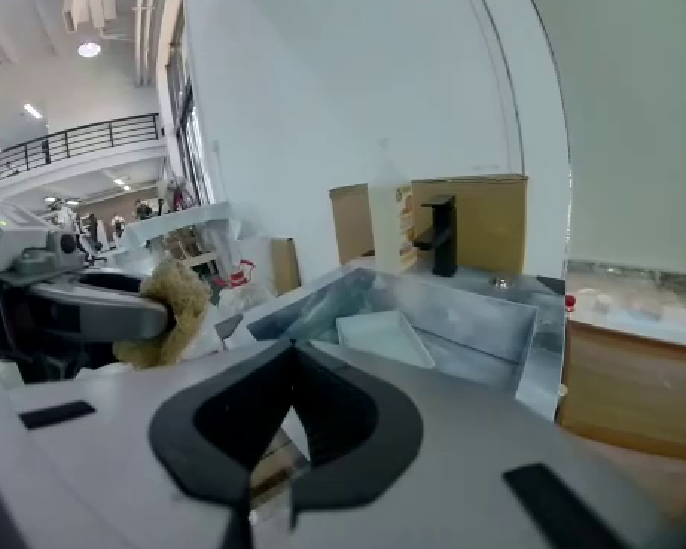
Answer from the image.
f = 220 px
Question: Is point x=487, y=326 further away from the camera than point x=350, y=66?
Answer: no

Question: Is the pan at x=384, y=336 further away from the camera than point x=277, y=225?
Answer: no

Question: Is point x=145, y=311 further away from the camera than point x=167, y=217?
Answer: no

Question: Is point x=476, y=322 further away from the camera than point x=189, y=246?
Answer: no

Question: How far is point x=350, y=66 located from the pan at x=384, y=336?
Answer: 79.2 centimeters

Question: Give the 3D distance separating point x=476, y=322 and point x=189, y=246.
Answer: 230.0 centimeters

